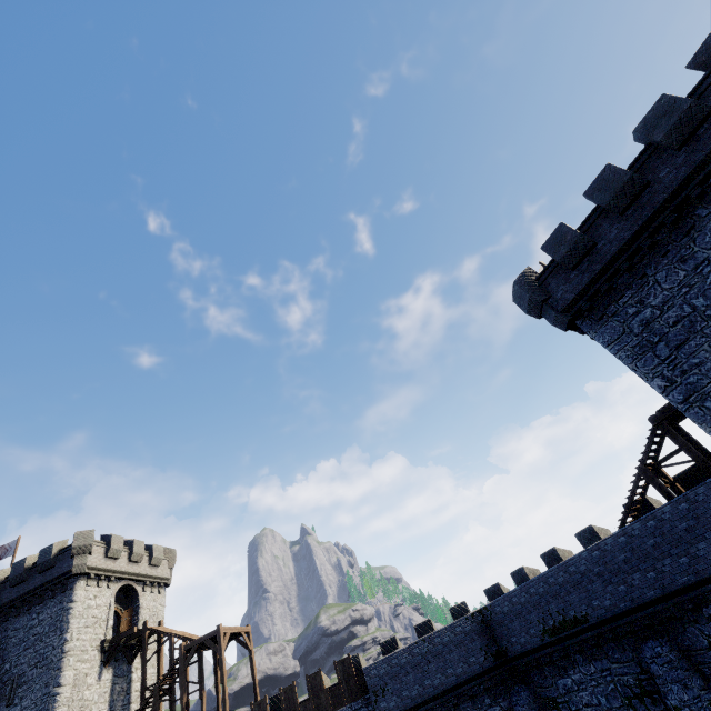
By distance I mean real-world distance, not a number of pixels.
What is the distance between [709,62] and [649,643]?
22618mm

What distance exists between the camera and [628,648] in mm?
16031

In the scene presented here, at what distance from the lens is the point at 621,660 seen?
16188mm

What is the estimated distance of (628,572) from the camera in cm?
1589

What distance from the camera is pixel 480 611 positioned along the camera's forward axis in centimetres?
2184

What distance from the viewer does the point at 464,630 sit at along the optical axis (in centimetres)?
2158

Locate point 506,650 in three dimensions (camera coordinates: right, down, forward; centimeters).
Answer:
(858, 1681, 2027)

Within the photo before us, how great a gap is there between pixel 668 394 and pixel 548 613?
43.8 ft

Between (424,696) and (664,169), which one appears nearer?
(664,169)

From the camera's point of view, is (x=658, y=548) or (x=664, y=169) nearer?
(x=664, y=169)

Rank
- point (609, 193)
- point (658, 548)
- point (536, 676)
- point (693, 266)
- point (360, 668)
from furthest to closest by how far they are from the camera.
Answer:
point (360, 668) > point (536, 676) > point (658, 548) > point (609, 193) > point (693, 266)

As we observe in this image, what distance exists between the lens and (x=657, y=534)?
598 inches

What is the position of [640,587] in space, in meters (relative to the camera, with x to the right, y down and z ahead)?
(12.41, 10.09, 15.48)

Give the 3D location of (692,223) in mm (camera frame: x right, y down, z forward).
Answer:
(11952, -4667, 12602)

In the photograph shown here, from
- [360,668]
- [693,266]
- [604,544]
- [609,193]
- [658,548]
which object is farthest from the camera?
[360,668]

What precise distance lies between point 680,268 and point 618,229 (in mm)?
2650

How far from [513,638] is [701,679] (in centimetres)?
835

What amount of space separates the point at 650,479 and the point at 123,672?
38615 mm

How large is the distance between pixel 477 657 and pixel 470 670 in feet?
2.53

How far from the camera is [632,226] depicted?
13.9 m

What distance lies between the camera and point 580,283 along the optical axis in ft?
50.2

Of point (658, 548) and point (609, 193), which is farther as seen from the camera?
point (658, 548)

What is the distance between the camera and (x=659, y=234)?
13.5 meters
